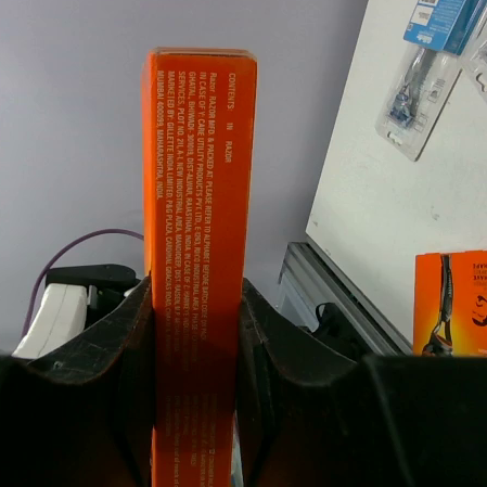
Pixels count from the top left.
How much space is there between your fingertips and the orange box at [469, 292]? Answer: About 0.329 meters.
